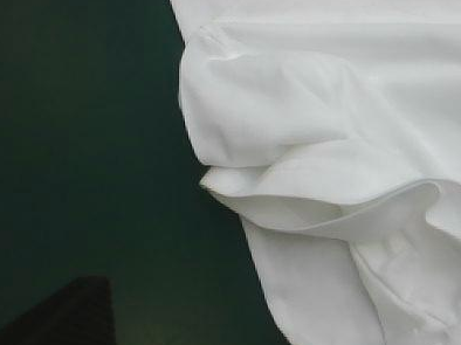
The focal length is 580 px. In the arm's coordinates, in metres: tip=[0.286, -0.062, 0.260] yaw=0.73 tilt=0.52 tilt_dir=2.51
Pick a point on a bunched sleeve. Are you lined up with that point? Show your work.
Bunched sleeve: pixel (371, 216)
Going straight down, the gripper lands at: (353, 273)
Gap right in the picture ≈ 0.011 m
Gap up in the picture ≈ 0.027 m
Picture right, in the arm's axes = (cos(yaw), sin(yaw)) = (cos(0.73), sin(0.73)) = (0.745, 0.667)
Picture up, in the arm's axes = (-sin(yaw), cos(yaw)) = (-0.667, 0.745)
Move = gap right * picture right + gap up * picture up = 0.011 * (0.745, 0.667) + 0.027 * (-0.667, 0.745) = (-0.010, 0.027) m
New position = tip + move = (0.286, -0.062) + (-0.010, 0.027) = (0.276, -0.035) m
Distance to move = sqrt((-0.010)^2 + 0.027^2) = 0.029 m
Lined up (within 0.02 m)? 0.029 >= 0.02, so no
